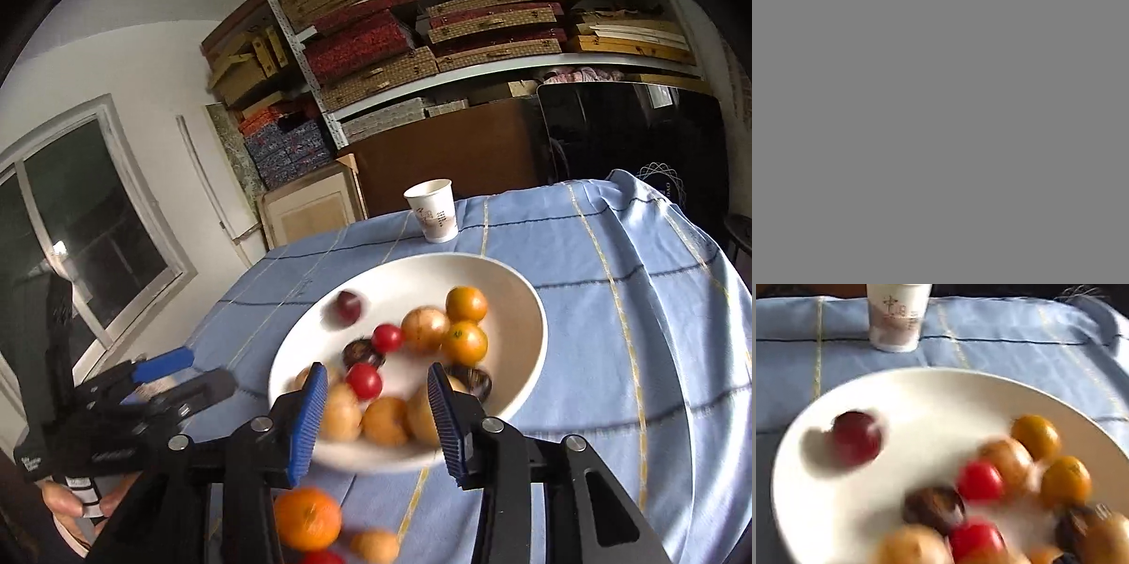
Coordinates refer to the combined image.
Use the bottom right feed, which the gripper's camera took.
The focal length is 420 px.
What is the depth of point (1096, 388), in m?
0.433
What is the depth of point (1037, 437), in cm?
28.8
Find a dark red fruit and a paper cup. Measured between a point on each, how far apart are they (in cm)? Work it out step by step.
Dark red fruit: at (856, 437), depth ≈ 27.8 cm
Paper cup: at (898, 308), depth ≈ 41.5 cm
Offset in the image plane ≈ 14.0 cm
Depth offset = 41.5 - 27.8 = 13.7 cm
Total distance = √(offset in the image plane² + depth offset²) = √(14.0² + 13.7²) = 19.6 cm
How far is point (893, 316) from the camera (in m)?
0.422
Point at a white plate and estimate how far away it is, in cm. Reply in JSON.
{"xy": [822, 543], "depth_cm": 23.8}
